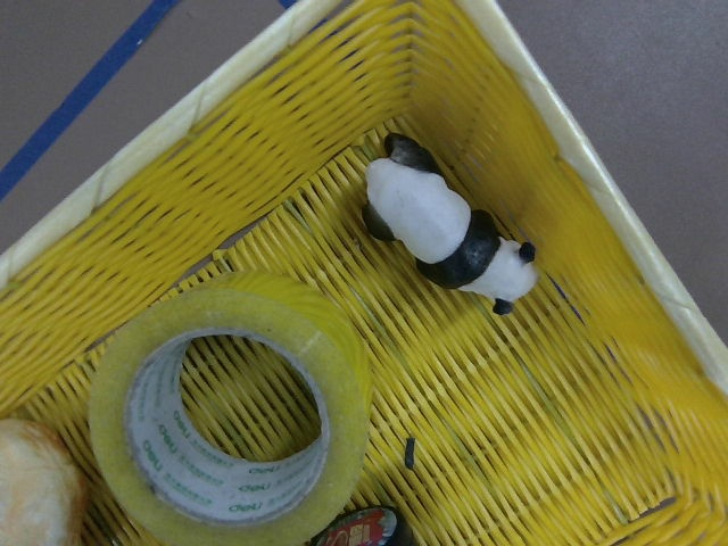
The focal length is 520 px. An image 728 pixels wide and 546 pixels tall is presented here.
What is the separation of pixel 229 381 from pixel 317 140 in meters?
0.122

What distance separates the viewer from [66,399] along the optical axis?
0.259 m

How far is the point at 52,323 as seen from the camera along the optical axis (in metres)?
0.224

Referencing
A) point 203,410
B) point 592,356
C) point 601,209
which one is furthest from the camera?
point 203,410

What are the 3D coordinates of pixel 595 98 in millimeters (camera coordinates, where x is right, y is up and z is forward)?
(102, 76, 231)

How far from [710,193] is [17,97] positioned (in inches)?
12.71

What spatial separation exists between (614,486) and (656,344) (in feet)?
0.288

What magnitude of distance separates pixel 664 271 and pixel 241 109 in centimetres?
15.2

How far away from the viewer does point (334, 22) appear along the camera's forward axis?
7.01 inches

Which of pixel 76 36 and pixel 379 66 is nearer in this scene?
pixel 379 66

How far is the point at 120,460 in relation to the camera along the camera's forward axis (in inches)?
8.30

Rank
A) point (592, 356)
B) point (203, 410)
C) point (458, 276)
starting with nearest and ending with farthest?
1. point (458, 276)
2. point (592, 356)
3. point (203, 410)

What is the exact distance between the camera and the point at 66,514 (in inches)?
9.20

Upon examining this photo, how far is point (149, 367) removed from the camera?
0.677 ft

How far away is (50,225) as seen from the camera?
188mm

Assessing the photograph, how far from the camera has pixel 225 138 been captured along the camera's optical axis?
0.192 meters

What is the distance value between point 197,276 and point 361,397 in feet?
0.342

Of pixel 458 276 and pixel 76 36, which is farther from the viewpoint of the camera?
pixel 76 36

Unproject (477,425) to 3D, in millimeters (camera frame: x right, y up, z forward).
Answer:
(53, -72, 245)

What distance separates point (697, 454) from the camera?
0.217m

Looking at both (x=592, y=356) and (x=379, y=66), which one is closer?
(x=379, y=66)

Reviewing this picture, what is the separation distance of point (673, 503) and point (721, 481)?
0.031 metres

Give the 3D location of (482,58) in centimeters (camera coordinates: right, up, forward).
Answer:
(4.1, 7.3, 18.0)
